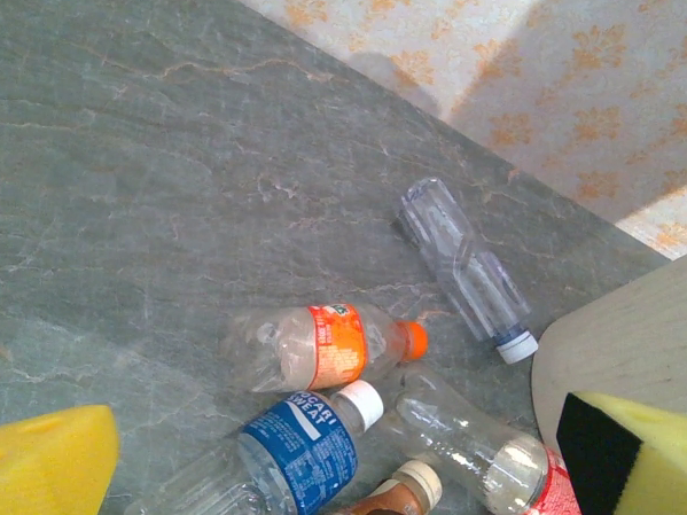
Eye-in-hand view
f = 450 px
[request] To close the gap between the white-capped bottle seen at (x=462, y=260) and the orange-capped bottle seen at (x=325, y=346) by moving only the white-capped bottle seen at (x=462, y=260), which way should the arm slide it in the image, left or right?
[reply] Left.
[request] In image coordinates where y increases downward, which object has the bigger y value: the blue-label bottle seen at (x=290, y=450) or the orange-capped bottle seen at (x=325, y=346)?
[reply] The blue-label bottle.
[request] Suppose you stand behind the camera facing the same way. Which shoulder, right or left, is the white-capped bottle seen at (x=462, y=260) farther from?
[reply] Left.
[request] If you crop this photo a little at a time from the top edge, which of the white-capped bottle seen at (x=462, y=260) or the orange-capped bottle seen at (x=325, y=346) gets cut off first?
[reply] The white-capped bottle.
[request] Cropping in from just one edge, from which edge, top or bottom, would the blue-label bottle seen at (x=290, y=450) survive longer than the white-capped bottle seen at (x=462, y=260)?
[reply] Top.
